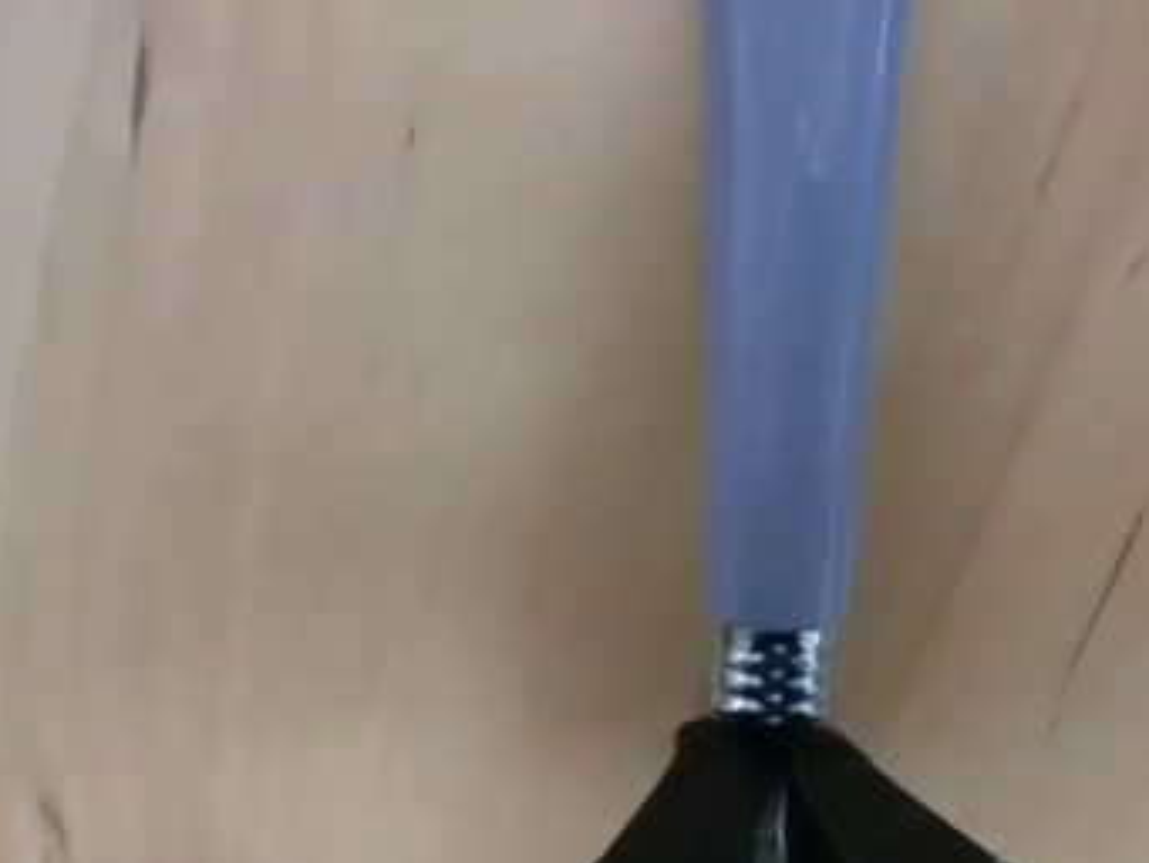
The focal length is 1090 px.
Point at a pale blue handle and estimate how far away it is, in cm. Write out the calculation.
Location: (806, 21)
Endpoints: (709, 298), (877, 298)
Span in pixels = 877 − 709 = 168 px
True span ≈ 1.5 cm
Distance = focal length × true span ÷ span in pixels = 1090 × 1.5 ÷ 168 = 9.7 cm
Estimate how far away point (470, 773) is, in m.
0.11
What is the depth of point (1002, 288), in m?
0.10
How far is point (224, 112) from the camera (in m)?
0.10
